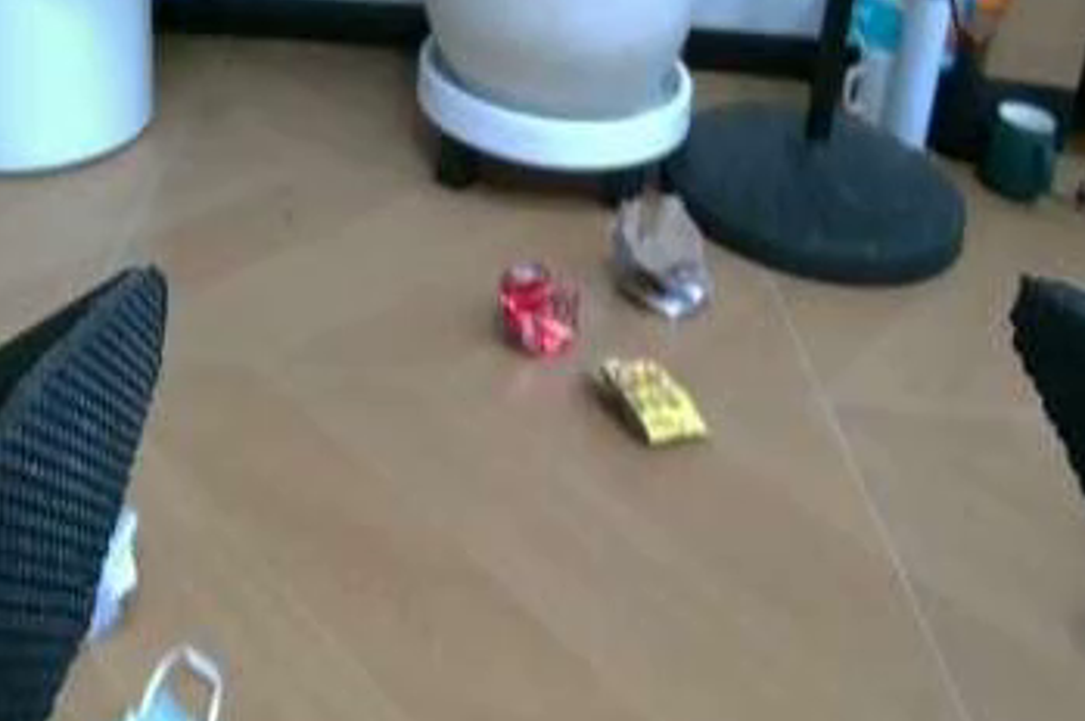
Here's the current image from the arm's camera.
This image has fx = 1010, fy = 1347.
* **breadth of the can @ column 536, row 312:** 8.9 cm
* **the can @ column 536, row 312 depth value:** 109.5 cm
